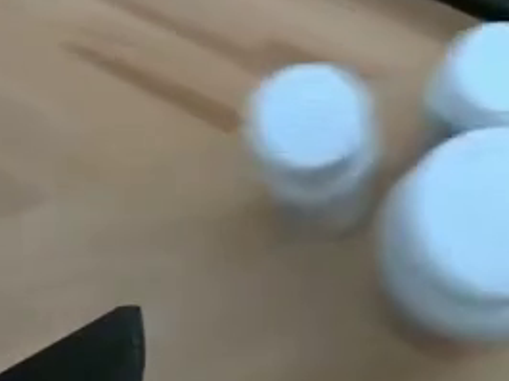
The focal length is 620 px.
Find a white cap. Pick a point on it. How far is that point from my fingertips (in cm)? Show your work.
Where the fingertips would meet: at (340, 327), depth: about 10.9 cm
White cap: at (309, 127), depth: about 22.7 cm
Ahead = object depth - fingertip depth = 22.7 - 10.9 = 11.8 cm
Right of the fingertips: about 0.0 cm
Down from the fingertips: about -5.3 cm
Straight-line distance = sqrt(ahead^2 + right^2 + down^2) = sqrt(11.8^2 + 0.0^2 + (-5.3)^2) = 12.9 cm
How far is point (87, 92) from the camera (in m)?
0.406
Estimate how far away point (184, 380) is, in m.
0.299
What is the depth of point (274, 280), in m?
0.307
